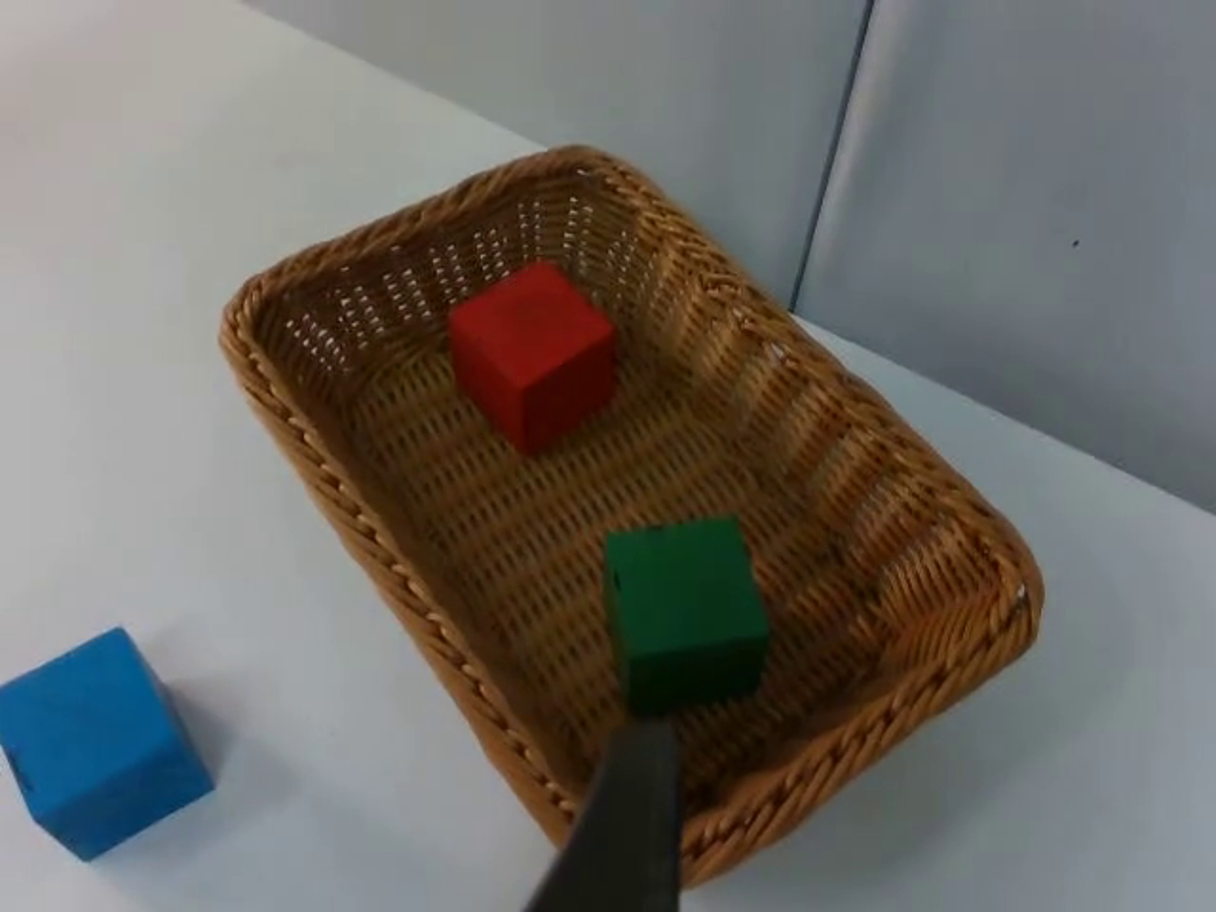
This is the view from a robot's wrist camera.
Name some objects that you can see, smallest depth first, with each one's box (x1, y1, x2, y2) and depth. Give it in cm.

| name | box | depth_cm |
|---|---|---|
| blue cube | [0, 629, 213, 861] | 37.6 |
| green cube | [604, 517, 770, 714] | 39.6 |
| brown wicker basket | [220, 148, 1043, 885] | 45.0 |
| red cube | [448, 262, 616, 454] | 45.5 |

